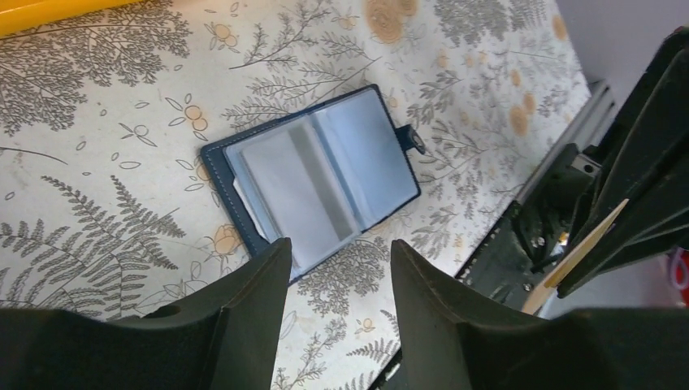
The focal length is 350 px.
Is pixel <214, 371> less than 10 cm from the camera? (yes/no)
Yes

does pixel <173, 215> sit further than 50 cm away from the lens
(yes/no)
No

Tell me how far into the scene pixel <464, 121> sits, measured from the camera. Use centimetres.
36.7 cm

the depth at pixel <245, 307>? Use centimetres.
8.0 cm

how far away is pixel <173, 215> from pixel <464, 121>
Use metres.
0.293 m

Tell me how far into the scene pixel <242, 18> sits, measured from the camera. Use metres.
0.239 m

